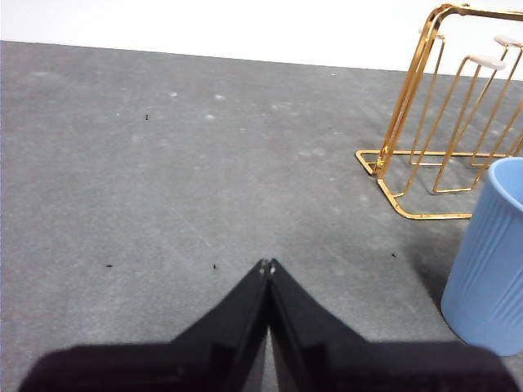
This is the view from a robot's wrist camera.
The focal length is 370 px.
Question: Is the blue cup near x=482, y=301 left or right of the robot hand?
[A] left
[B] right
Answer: [B]

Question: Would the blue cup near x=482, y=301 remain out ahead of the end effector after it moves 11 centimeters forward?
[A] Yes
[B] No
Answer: [B]

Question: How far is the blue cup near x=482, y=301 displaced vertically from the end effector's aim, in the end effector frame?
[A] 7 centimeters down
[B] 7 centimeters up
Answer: [A]

